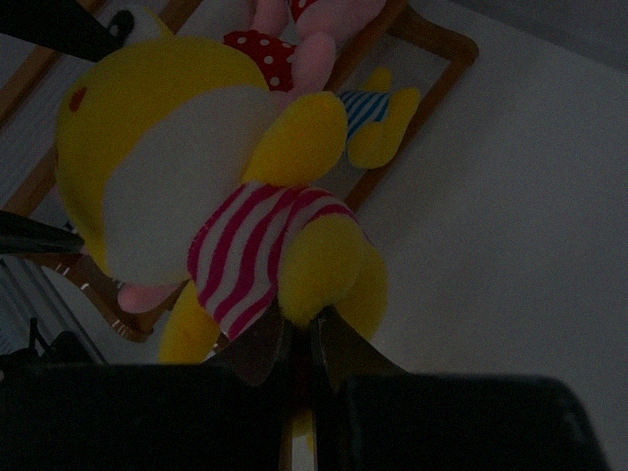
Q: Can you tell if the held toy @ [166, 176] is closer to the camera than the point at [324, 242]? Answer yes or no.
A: no
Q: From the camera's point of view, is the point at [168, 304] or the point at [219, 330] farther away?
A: Ranking the point at [219, 330] and the point at [168, 304] by depth, the farther comes out as the point at [168, 304].
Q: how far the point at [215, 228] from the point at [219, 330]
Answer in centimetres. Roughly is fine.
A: The 3D distance between the point at [215, 228] and the point at [219, 330] comes to 6 centimeters.
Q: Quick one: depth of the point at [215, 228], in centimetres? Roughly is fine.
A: Seen from the camera, the point at [215, 228] lies at a depth of 14 centimeters.
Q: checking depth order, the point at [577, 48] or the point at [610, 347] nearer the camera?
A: When the point at [577, 48] and the point at [610, 347] are compared by distance to the camera, the closer is the point at [610, 347].
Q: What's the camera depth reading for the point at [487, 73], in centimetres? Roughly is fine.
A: Seen from the camera, the point at [487, 73] lies at a depth of 49 centimeters.
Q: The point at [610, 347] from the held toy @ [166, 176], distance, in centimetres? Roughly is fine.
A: As the crow flies, the point at [610, 347] to the held toy @ [166, 176] is 44 centimeters.
